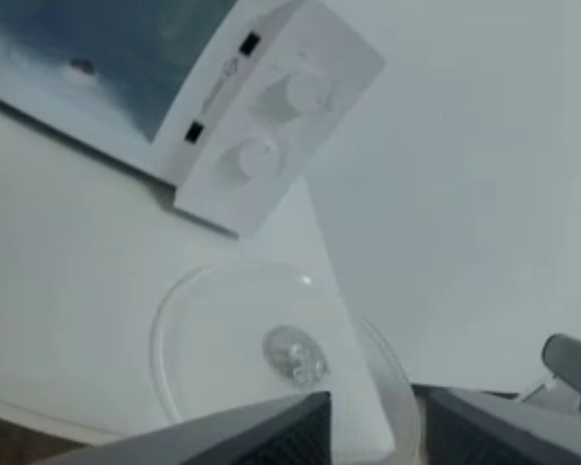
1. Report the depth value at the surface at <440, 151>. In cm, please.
71.3
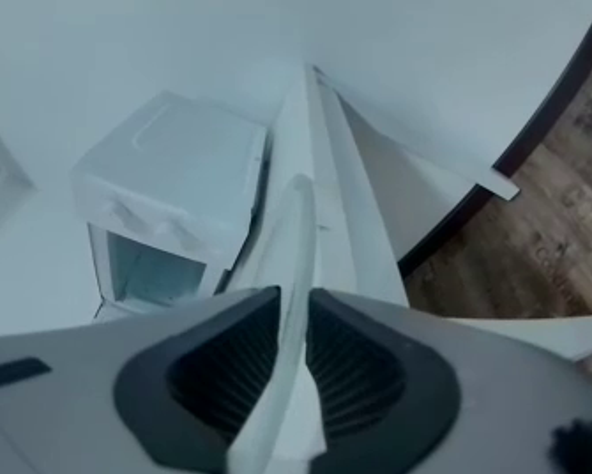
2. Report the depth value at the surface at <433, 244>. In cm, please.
99.9
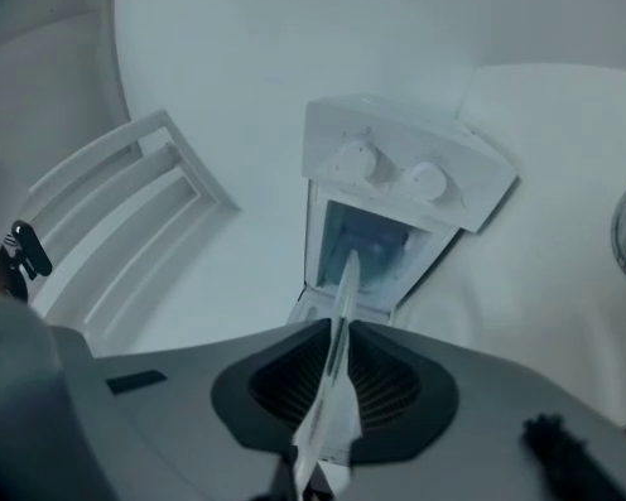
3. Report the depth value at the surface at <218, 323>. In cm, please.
67.9
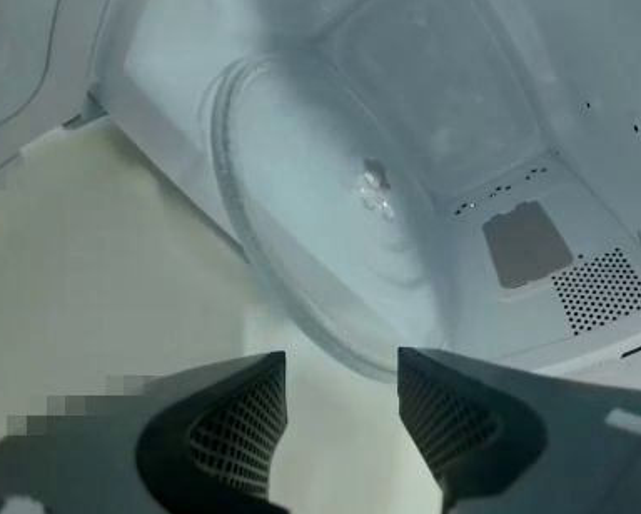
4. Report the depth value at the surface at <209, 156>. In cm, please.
9.1
